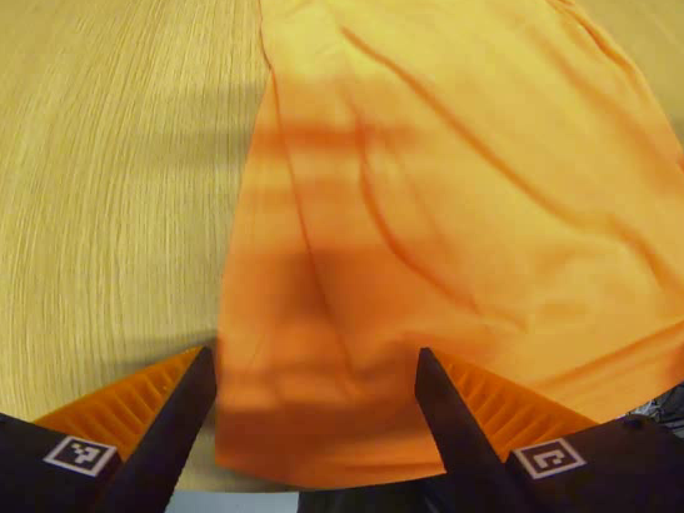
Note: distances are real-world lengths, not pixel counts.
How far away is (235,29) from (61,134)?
0.145 meters

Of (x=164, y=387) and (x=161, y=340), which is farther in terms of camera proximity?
(x=161, y=340)

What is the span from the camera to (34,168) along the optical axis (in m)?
0.192

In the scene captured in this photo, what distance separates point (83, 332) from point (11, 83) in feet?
0.781

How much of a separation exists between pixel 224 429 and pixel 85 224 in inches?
5.50

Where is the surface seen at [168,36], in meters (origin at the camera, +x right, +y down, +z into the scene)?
(-0.124, -0.173, 0.223)

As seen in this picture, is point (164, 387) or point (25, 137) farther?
point (25, 137)

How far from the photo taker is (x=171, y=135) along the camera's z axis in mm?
202

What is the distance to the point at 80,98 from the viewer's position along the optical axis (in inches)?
8.13

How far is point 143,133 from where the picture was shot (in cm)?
20.1

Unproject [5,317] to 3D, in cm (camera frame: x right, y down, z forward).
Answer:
(-18.9, 5.1, 16.8)

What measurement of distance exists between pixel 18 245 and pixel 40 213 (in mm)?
27

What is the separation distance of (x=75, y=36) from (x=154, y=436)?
12.95 inches

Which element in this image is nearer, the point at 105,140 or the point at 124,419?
the point at 124,419

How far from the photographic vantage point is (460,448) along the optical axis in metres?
0.095

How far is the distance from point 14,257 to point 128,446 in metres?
0.173

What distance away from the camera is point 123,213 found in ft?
0.618

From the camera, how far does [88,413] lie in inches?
3.57

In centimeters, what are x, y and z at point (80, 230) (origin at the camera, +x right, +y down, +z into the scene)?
(-14.1, -1.0, 18.4)

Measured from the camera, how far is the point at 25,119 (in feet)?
0.658

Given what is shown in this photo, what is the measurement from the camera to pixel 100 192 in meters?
0.191
